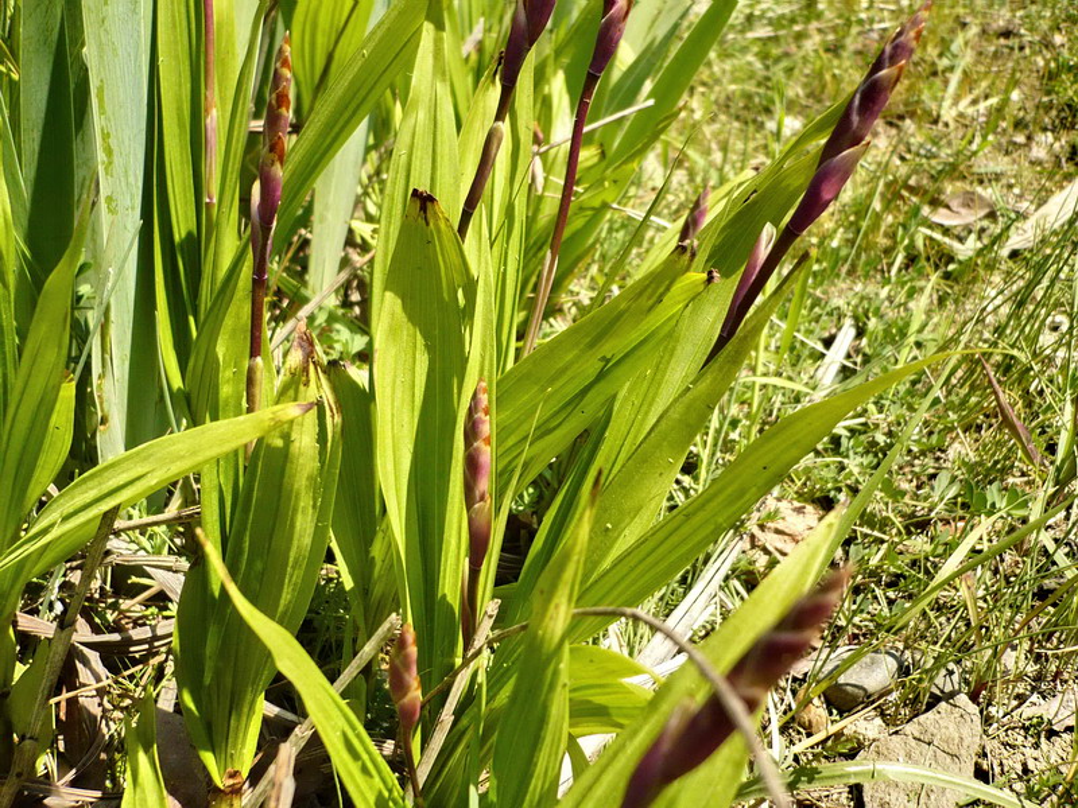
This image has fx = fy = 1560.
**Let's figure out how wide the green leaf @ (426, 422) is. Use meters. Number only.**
0.037

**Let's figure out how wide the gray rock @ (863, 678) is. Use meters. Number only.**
0.031

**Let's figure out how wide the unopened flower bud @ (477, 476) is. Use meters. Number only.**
0.009

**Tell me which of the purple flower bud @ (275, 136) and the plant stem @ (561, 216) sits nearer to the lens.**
purple flower bud

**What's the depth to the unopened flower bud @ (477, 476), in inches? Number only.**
22.4

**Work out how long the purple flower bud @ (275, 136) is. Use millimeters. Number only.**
78

